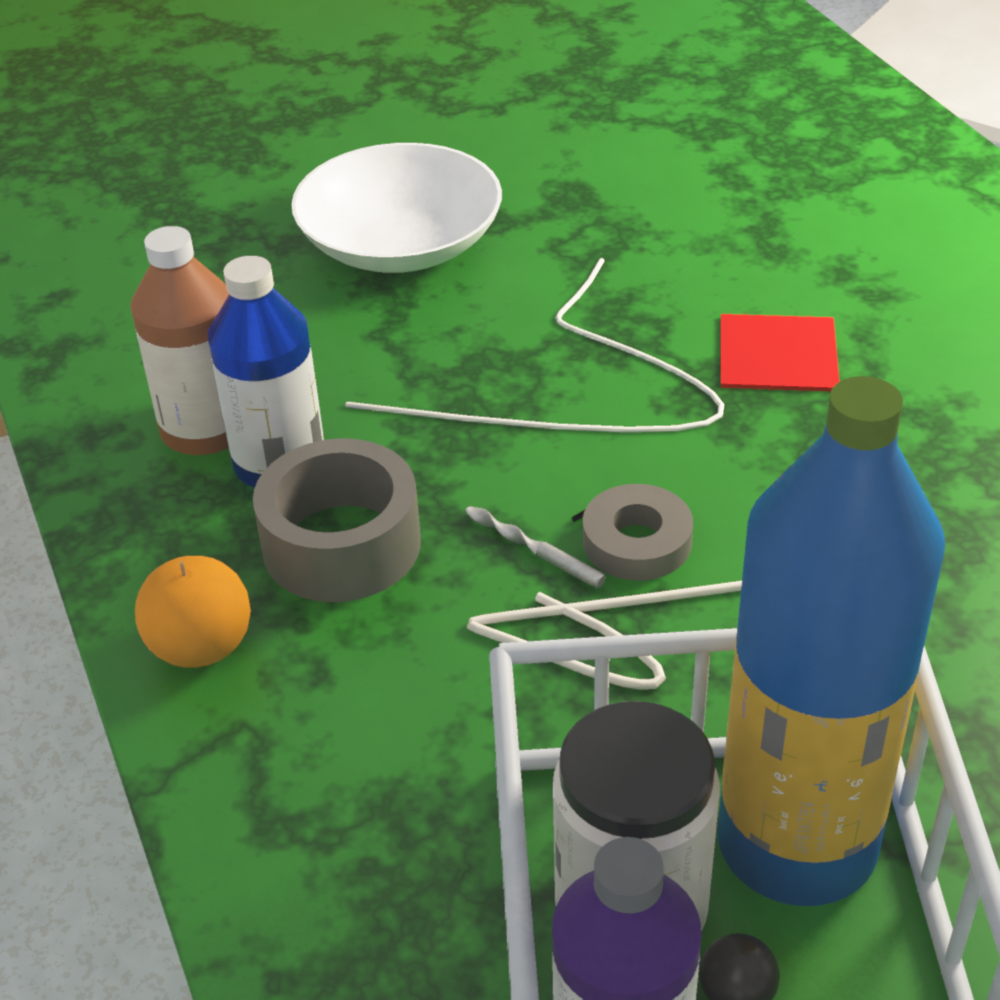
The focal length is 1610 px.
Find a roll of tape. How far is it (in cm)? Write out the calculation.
Position in the image: (343, 553)
Edges: (259, 533), (417, 507)
Size in pixels = √((417 − 259)² + (533 − 507)²) = 160 px
True size ≈ 10.1 cm
Depth = focal length × true size ÷ size in pixels = 1610 × 10.1 ÷ 160 = 101.6 cm
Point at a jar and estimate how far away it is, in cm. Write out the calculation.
Position in the image: (637, 793)
Edges: (553, 804), (716, 820)
Size in pixels = √((716 − 553)² + (820 − 804)²) = 164 px
True size ≈ 7.8 cm
Depth = focal length × true size ÷ size in pixels = 1610 × 7.8 ÷ 164 = 76.6 cm
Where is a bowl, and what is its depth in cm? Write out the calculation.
Position in the image: (397, 206)
Edges: (292, 208), (497, 208)
Size in pixels = 497 − 292 = 205 px
True size ≈ 16.6 cm
Depth = focal length × true size ÷ size in pixels = 1610 × 16.6 ÷ 205 = 130.4 cm
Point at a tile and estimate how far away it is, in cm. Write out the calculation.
Position in the image: (778, 352)
Edges: (721, 350), (836, 354)
Size in pixels = √((836 − 721)² + (354 − 350)²) = 115 px
True size ≈ 8.5 cm
Depth = focal length × true size ÷ size in pixels = 1610 × 8.5 ÷ 115 = 119.0 cm
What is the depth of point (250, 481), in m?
1.110
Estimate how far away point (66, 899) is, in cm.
169.6
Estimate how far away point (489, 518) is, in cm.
106.8
